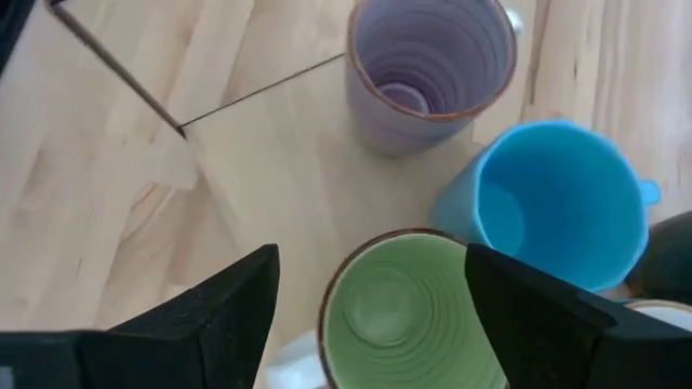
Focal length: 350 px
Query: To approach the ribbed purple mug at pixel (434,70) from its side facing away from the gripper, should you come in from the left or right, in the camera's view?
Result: Right
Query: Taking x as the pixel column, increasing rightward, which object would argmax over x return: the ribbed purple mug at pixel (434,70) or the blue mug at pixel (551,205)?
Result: The blue mug
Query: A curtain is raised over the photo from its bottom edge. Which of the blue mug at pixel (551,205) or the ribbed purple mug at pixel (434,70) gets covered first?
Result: The blue mug
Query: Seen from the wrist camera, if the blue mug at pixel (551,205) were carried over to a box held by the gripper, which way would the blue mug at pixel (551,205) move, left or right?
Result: Left
